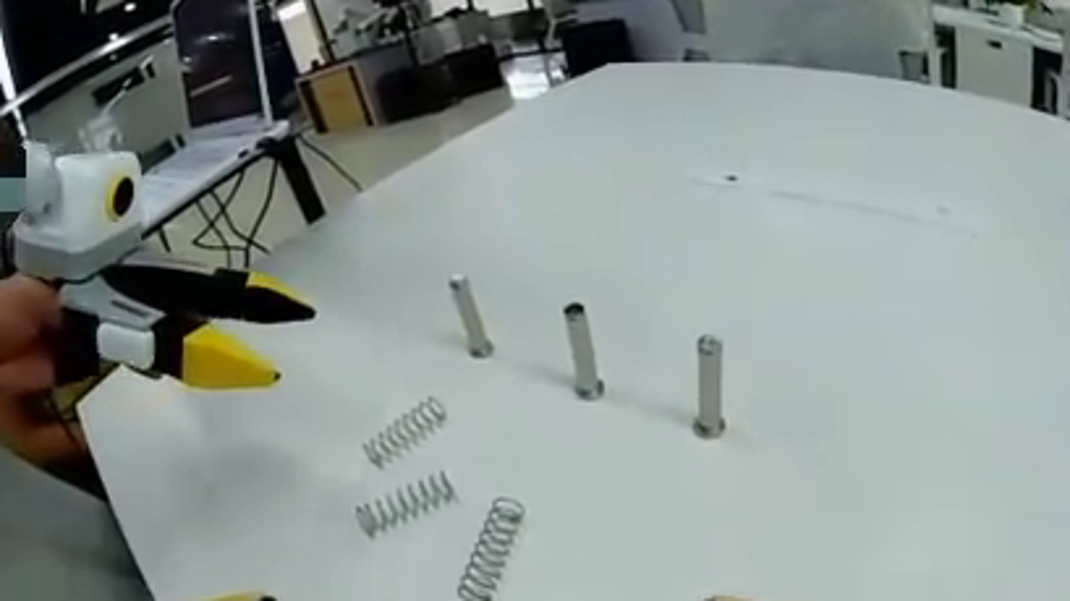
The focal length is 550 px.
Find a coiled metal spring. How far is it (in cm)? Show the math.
Location: (383, 513)
Endpoints: (359, 524), (450, 484)
Size in pixels = √((450 − 359)² + (524 − 484)²) = 99 px
Actual size ≈ 5.4 cm
Depth = focal length × actual size ÷ size in pixels = 550 × 5.4 ÷ 99 = 30.0 cm
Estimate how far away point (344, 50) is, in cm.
486.4
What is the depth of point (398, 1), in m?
4.339
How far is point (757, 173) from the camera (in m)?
0.487
